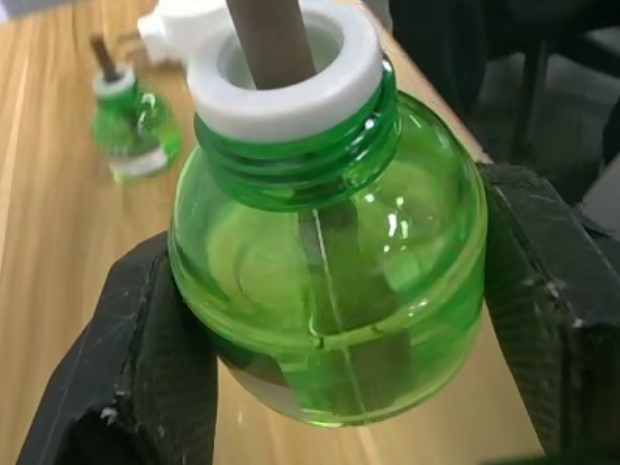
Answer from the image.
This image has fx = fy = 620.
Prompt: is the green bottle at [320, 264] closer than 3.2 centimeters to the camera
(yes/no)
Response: No

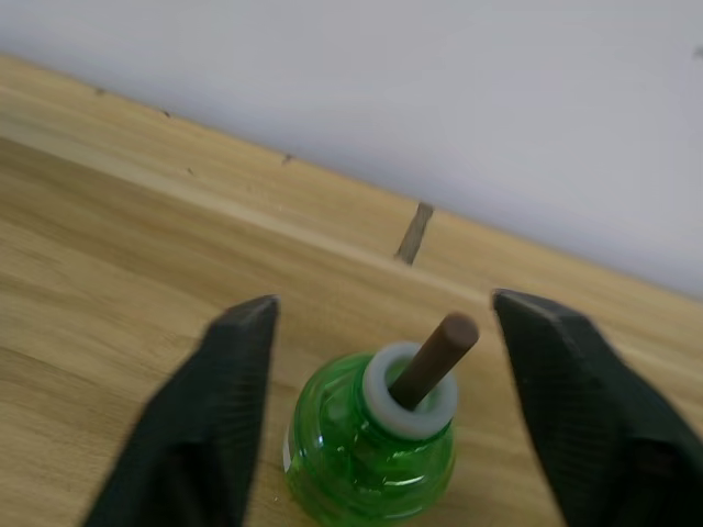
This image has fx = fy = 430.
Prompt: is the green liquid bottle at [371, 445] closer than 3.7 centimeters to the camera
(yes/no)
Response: No

